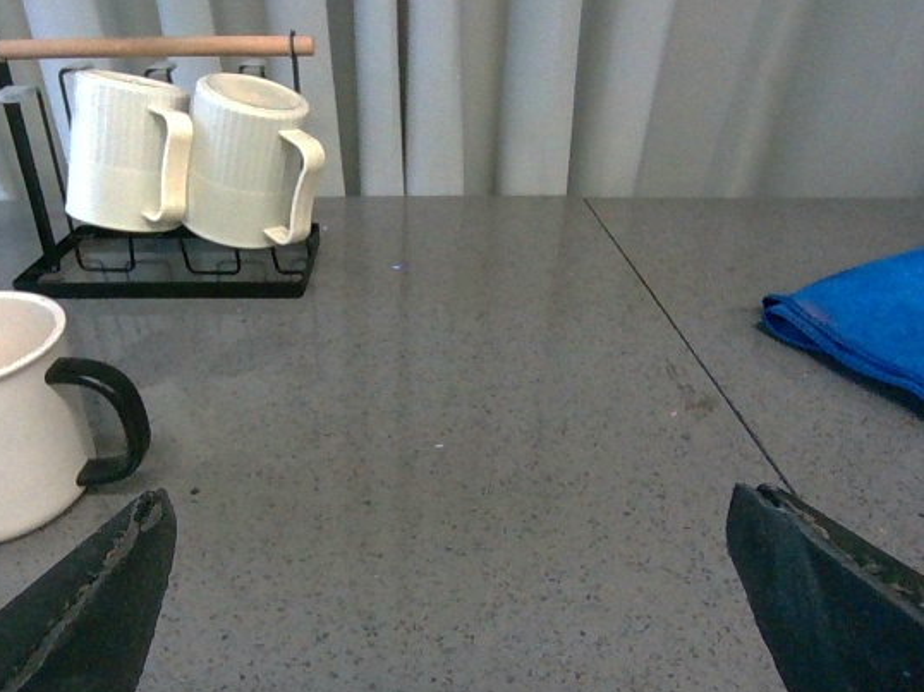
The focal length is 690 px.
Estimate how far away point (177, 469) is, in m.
0.353
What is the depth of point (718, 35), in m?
0.680
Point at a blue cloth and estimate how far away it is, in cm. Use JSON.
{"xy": [861, 315], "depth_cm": 43.9}
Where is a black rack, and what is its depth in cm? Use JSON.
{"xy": [97, 263], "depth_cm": 59.2}
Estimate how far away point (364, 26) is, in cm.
66.6
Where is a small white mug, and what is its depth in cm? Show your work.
Location: (131, 126)
Edges: (124, 230), (134, 75)
Size in pixels = √((134 - 124)² + (230 - 75)²) = 155 px
Actual size ≈ 10.4 cm
Depth = focal length × actual size / size in pixels = 690 × 10.4 / 155 = 46.3 cm
